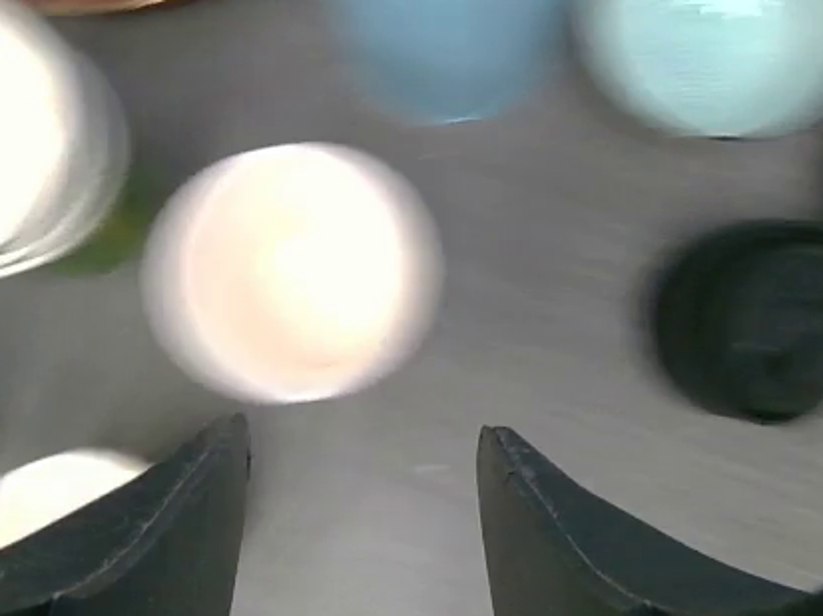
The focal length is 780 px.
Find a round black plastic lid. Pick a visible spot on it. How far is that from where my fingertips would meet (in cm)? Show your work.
Where the fingertips would meet: at (359, 444), depth ≈ 14.9 cm
Round black plastic lid: at (762, 306), depth ≈ 30.6 cm
Forward = object depth - fingertip depth = 30.6 - 14.9 = 15.7 cm
Right of the fingertips ≈ 15.6 cm
Down from the fingertips ≈ -3.5 cm
Straight-line distance = sqrt(forward^2 + right^2 + down^2) = sqrt(15.7^2 + 15.6^2 + (-3.5)^2) = 22.4 cm
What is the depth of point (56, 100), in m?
0.242
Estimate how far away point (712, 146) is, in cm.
37.7
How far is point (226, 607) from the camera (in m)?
0.130
